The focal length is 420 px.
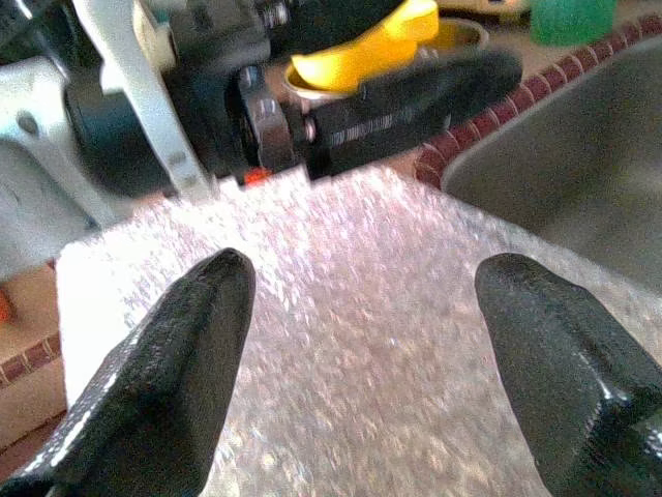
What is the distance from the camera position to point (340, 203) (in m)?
0.212

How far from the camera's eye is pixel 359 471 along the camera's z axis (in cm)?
11.1

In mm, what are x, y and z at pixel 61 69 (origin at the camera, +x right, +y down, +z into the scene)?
(-78, -50, 119)

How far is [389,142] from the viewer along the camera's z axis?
13.1 cm

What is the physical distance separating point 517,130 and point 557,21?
10.6 cm

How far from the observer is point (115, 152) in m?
0.117

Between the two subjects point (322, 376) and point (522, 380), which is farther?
point (322, 376)

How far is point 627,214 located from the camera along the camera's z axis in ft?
1.242

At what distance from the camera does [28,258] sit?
125 mm

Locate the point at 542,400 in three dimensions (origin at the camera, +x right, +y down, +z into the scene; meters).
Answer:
(0.037, 0.027, 0.071)

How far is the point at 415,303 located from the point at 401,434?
0.048 m

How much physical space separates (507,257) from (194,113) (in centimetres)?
9.2

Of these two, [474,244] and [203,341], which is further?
[474,244]

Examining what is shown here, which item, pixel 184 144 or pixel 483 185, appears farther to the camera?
pixel 483 185

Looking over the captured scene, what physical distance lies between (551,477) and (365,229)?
0.133 meters

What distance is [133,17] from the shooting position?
0.328ft

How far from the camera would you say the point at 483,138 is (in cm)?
28.3

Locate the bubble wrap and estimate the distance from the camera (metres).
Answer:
(352, 301), 0.159 metres
